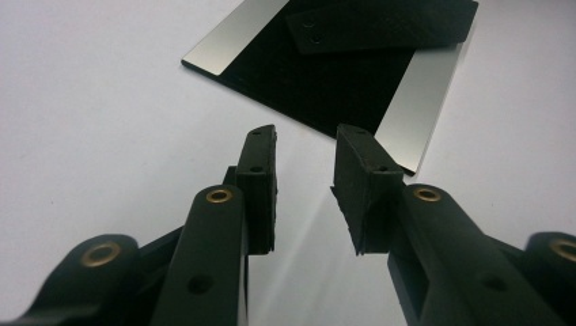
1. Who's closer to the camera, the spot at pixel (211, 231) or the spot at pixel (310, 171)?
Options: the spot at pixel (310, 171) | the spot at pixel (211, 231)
the spot at pixel (211, 231)
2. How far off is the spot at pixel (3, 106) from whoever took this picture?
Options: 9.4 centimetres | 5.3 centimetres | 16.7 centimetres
16.7 centimetres
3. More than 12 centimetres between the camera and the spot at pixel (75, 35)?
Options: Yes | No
Yes
